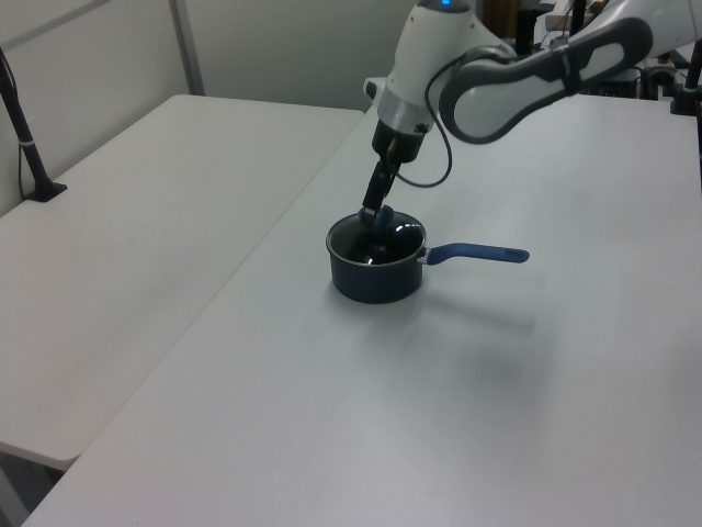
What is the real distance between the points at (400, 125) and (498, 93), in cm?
17.8
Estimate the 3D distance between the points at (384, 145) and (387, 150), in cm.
1.0
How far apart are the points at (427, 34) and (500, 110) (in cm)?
14.8
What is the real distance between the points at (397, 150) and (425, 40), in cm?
17.1
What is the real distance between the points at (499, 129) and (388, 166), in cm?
21.0
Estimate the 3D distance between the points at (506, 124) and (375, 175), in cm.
22.3
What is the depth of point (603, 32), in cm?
77.9
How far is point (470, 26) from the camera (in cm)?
88.2
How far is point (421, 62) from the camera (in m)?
0.90
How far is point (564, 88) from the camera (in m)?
0.81
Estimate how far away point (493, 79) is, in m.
0.82
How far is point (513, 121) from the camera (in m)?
0.84
